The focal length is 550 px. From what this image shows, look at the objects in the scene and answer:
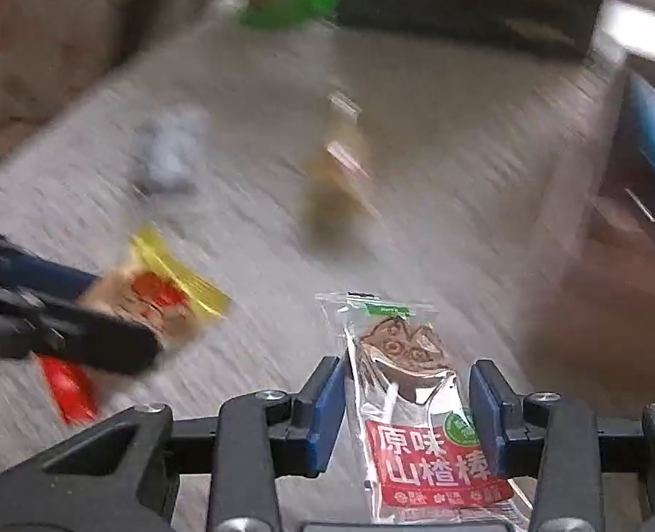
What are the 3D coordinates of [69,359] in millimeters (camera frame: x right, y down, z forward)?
(-83, 30, 160)

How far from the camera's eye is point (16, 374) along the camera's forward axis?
25.2cm

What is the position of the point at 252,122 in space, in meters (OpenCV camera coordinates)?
(-0.053, -0.097, 0.366)

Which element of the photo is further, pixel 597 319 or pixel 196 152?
pixel 196 152

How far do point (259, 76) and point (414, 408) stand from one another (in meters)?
0.338

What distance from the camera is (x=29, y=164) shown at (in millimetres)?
357

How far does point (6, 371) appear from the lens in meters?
0.253

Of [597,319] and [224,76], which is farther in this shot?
[224,76]

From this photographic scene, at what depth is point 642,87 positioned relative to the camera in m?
0.276

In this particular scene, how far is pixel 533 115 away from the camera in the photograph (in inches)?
14.02

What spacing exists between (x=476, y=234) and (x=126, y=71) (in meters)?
0.322

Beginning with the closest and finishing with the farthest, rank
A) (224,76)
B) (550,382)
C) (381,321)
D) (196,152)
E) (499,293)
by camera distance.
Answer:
(381,321), (550,382), (499,293), (196,152), (224,76)

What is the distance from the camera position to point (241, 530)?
0.200ft

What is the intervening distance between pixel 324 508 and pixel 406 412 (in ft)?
0.347

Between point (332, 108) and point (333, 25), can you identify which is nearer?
point (332, 108)

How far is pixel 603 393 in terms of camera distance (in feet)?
0.731

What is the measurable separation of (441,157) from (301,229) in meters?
0.101

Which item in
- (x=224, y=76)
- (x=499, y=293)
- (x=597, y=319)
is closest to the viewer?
(x=597, y=319)

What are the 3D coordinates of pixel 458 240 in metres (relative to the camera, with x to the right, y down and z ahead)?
(0.071, -0.014, 0.290)

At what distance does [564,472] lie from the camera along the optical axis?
6.7 cm

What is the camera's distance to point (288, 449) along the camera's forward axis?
0.305ft

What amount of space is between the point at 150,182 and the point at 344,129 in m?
0.131

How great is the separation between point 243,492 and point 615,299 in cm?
16.9
